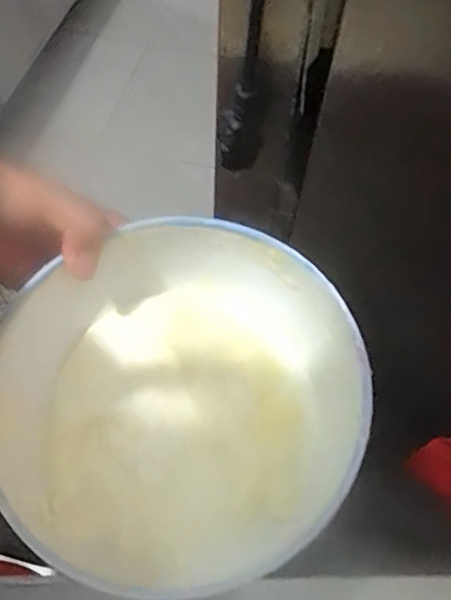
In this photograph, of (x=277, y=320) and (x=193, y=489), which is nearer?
(x=193, y=489)

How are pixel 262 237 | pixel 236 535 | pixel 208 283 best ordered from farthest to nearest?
pixel 208 283 → pixel 262 237 → pixel 236 535

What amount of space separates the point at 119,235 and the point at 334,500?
0.17 m

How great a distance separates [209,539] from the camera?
10.32 inches

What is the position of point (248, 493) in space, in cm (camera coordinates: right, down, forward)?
(1.1, 9.6, 27.1)

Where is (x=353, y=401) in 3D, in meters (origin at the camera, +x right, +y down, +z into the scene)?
(0.061, 0.048, 0.261)

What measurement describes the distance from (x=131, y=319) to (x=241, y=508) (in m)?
0.12

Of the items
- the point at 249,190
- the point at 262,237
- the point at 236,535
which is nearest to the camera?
the point at 236,535

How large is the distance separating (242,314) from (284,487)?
101mm

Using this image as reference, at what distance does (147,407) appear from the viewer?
29.2cm

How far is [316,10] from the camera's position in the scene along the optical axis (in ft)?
0.88

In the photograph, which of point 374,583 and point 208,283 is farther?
point 208,283

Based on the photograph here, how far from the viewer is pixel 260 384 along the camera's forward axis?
0.29m

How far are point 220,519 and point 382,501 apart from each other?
1.326 feet

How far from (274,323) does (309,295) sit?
2.9 centimetres

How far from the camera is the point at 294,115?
1.067 ft

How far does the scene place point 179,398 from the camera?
29.4 cm

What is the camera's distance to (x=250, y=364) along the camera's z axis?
301 millimetres

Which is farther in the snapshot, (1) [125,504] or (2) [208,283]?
(2) [208,283]

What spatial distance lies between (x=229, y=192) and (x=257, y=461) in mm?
194

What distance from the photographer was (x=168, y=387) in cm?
29.7

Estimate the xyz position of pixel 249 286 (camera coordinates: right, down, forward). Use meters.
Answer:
(0.014, -0.008, 0.317)

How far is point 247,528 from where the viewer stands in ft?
0.87
